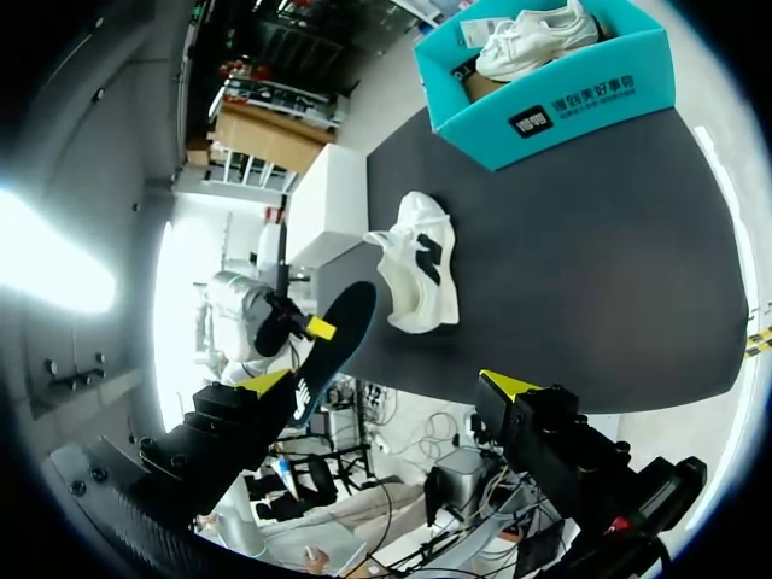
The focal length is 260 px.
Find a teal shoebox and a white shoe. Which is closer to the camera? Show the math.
Teal shoebox: at (537, 123), depth ≈ 26.2 cm
White shoe: at (414, 265), depth ≈ 43.1 cm
Comparison: 26.2 < 43.1
Closer to the camera: teal shoebox
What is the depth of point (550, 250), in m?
0.321
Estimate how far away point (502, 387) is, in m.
0.086
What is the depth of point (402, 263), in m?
0.426
